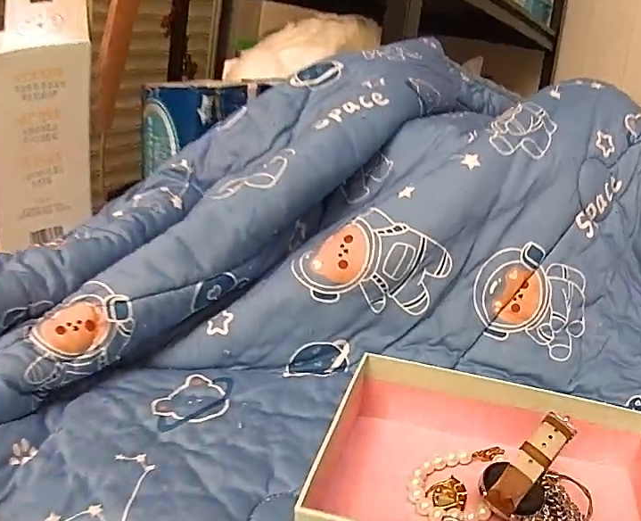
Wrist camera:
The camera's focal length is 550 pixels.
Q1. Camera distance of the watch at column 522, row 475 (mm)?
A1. 243 mm

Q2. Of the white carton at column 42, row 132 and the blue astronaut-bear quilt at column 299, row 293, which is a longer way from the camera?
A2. the white carton

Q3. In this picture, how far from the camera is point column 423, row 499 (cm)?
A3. 28 cm

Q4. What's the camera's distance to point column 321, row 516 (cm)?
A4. 21 cm

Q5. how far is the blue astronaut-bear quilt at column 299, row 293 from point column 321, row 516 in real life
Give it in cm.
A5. 21 cm

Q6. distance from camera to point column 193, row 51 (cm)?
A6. 177 cm

